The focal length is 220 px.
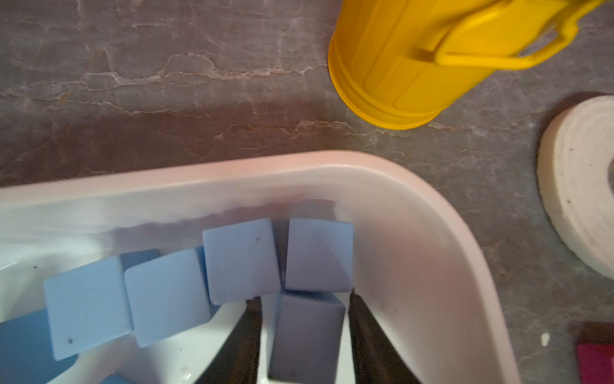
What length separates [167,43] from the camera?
5.59 inches

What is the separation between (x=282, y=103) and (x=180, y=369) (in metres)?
0.150

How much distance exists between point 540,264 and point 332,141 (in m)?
0.156

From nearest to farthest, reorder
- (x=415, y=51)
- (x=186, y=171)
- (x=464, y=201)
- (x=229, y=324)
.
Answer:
(x=186, y=171), (x=415, y=51), (x=229, y=324), (x=464, y=201)

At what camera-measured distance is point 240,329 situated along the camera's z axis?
74 mm

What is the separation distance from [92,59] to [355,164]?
178 mm

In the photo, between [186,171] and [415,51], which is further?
[415,51]

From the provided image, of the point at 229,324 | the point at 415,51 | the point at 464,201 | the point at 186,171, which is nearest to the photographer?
the point at 186,171

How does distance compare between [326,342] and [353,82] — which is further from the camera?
[353,82]

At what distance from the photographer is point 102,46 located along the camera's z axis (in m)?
0.138

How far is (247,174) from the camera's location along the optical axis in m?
0.066

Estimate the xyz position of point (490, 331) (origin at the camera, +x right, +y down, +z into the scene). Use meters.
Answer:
(0.057, 0.041, 0.066)

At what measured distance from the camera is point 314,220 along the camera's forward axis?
100 millimetres

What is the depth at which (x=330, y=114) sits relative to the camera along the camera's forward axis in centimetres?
14.4

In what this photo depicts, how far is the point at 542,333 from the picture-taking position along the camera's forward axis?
13.4cm

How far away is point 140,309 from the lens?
0.284ft

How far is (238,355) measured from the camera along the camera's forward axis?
65mm

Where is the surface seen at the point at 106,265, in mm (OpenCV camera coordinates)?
(-81, 30, 89)

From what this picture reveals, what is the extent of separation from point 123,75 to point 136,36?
26 millimetres

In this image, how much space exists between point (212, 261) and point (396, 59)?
0.116m

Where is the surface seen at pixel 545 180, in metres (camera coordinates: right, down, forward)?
(0.164, -0.005, 0.145)

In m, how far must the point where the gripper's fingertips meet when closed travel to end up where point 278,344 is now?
0.016

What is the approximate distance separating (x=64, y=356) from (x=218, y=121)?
0.391 ft

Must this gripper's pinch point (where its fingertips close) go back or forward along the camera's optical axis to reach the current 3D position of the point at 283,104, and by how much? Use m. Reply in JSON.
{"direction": "forward", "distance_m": 0.047}

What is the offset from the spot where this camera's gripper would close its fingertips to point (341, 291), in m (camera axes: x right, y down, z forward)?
(0.016, -0.008, 0.001)

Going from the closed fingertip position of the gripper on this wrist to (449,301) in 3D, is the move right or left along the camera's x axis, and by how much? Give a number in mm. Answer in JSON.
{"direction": "right", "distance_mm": 52}
